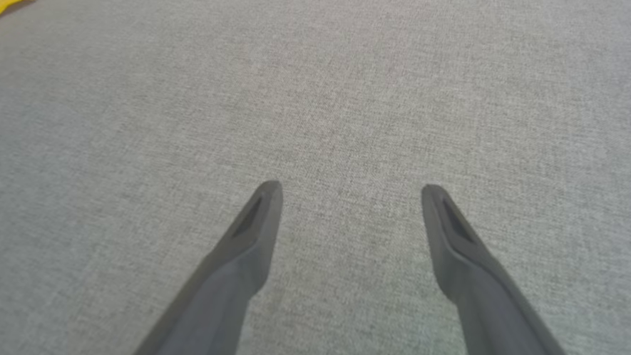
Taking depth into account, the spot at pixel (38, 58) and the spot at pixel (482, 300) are 28.8 centimeters apart.
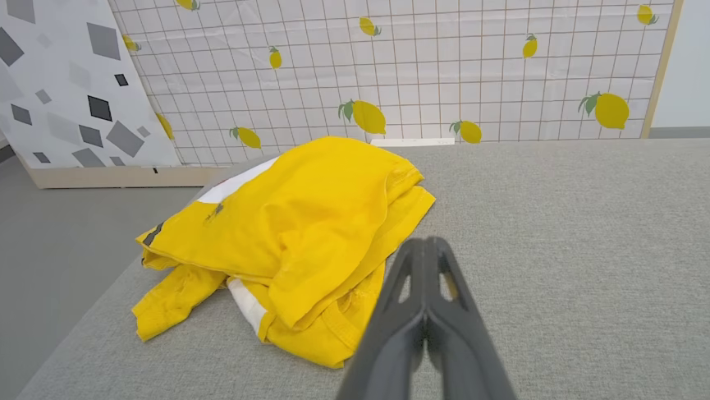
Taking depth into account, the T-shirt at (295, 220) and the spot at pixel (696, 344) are 27.3 centimeters apart.
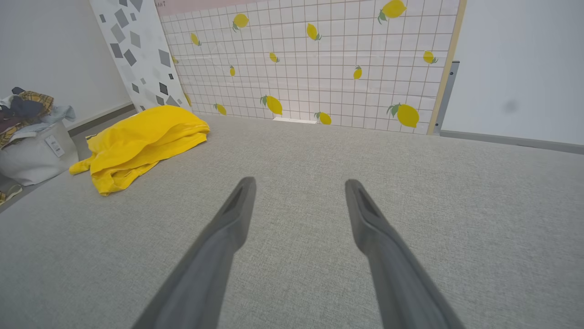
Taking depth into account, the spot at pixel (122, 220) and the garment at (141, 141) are 16.0 centimeters apart.
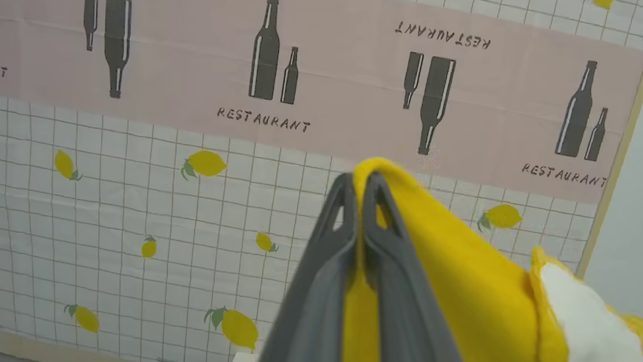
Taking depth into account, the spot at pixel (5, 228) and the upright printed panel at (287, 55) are 67.1 centimeters apart.
